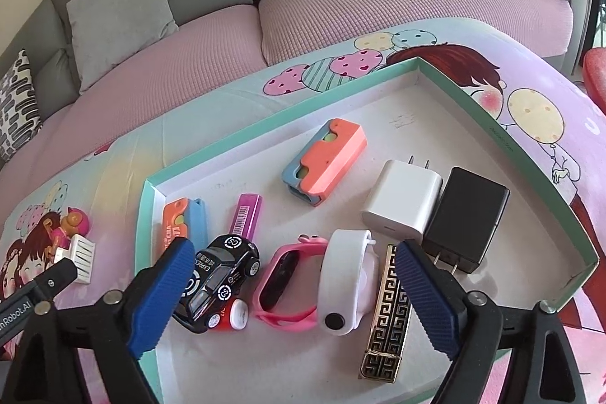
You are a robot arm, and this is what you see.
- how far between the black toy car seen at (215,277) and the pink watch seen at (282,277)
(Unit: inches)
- roughly 1.7 in
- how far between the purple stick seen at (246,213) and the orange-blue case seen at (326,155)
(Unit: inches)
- roughly 2.9 in
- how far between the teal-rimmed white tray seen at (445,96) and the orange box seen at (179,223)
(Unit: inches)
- roughly 9.9 in
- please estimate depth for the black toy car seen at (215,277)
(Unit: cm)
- roughly 15.0 cm
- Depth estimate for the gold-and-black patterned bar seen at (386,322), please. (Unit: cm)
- roughly 12.5 cm
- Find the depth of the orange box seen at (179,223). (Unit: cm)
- roughly 21.2 cm
